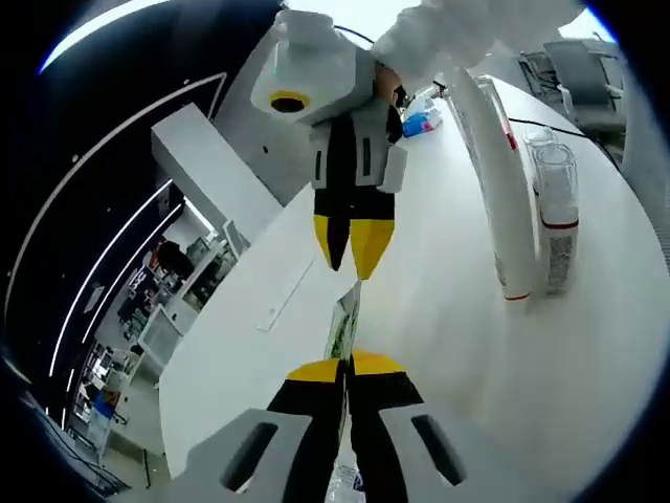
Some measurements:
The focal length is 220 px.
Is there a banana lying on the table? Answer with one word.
No

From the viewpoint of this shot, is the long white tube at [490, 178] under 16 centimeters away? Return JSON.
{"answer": true}

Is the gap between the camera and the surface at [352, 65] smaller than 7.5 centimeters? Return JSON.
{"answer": false}

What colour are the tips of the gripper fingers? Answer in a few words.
Yellow

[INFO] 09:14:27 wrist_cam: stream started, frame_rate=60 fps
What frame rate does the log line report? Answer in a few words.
60 fps

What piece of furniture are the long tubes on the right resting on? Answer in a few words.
A white table

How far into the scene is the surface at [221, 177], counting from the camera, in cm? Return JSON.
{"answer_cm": 240}

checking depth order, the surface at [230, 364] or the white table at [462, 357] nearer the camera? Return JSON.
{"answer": "white table at [462, 357]"}

